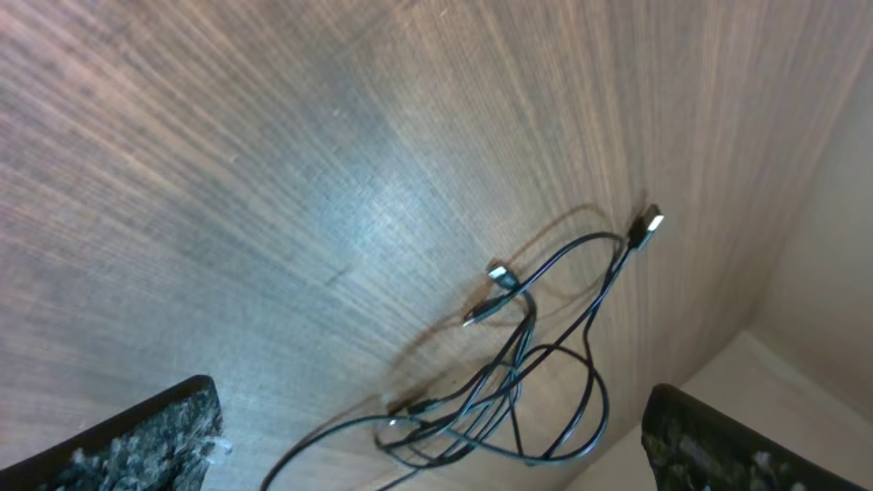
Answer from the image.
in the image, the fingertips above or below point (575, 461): Above
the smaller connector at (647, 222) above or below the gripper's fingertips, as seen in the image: Above
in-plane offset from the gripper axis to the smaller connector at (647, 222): Right: 5.5 in, then down: 1.7 in
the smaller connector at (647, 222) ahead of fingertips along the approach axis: 7.8 in
